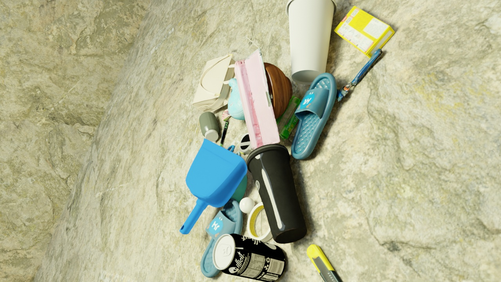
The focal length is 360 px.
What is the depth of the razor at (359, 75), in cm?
79.9
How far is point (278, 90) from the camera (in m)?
0.87
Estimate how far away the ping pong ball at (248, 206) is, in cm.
91.4
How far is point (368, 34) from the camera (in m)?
0.83
